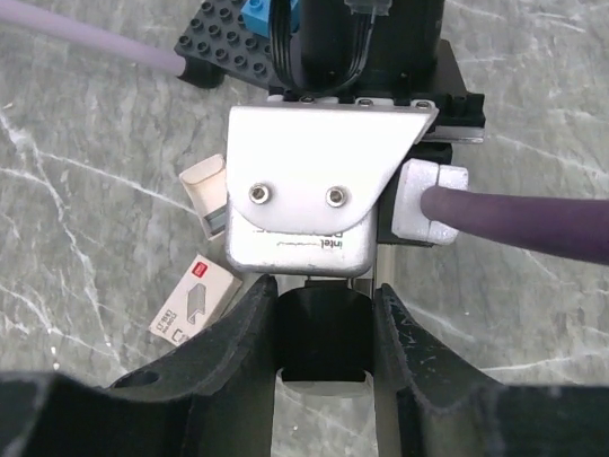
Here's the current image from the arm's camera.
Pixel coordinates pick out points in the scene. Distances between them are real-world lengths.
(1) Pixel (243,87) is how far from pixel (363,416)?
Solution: 342 mm.
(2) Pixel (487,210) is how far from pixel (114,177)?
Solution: 322 mm.
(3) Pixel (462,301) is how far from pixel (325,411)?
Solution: 102 mm.
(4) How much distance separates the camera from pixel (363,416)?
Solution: 41 mm.
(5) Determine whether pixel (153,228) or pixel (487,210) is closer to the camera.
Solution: Pixel (487,210).
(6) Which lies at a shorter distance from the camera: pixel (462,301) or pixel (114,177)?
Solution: Pixel (462,301).
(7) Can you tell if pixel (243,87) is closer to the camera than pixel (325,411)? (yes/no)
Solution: No.
